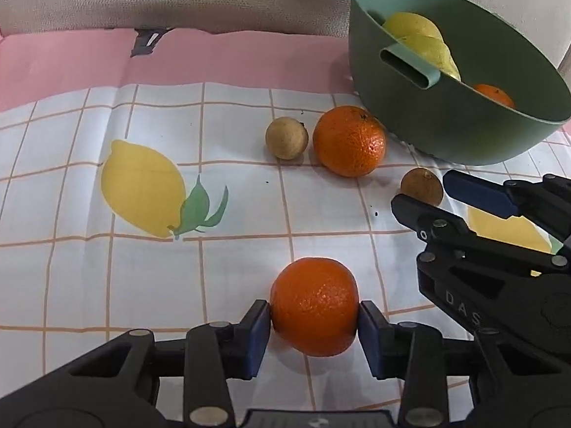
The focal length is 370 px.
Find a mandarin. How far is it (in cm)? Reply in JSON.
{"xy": [315, 305], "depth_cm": 13.5}
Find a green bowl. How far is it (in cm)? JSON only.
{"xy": [464, 126], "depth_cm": 20.5}
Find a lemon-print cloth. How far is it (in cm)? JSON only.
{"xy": [71, 200], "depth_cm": 17.2}
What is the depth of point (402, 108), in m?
0.224
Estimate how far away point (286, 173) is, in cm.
22.0
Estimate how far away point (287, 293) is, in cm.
14.0
